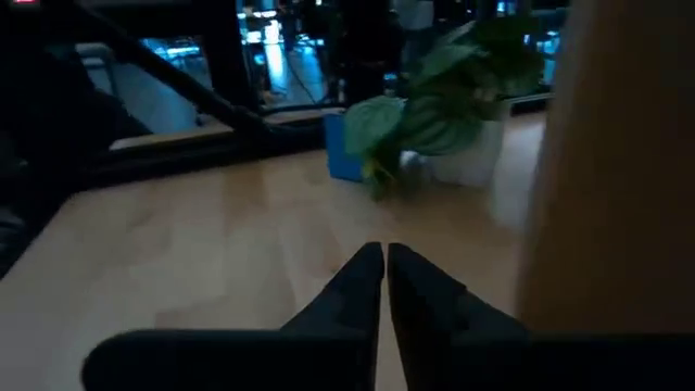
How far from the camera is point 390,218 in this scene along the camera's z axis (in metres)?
0.296

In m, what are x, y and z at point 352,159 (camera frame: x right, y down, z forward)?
(0.003, -0.037, 0.348)

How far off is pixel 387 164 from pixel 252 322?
179 millimetres

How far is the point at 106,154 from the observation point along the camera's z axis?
0.410 m

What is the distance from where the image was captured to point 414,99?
30.1 centimetres

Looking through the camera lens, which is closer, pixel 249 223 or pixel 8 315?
pixel 8 315

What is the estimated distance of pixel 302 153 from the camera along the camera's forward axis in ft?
1.441

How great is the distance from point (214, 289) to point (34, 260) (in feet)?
0.519

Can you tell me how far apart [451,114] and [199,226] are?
0.237 metres

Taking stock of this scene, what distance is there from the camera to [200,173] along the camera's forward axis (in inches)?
15.98

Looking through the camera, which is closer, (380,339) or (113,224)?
(380,339)

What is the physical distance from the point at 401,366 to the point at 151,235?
0.231 m

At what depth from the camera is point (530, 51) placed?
26.7 centimetres

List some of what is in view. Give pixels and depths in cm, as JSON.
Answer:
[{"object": "potted plant", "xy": [451, 120], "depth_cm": 30.4}]

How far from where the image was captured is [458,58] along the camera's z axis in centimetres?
28.0

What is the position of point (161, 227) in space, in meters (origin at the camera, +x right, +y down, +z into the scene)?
(-0.162, 0.026, 0.303)

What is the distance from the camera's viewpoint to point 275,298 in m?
0.221

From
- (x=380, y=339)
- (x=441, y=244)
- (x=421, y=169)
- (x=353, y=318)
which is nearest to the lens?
(x=353, y=318)
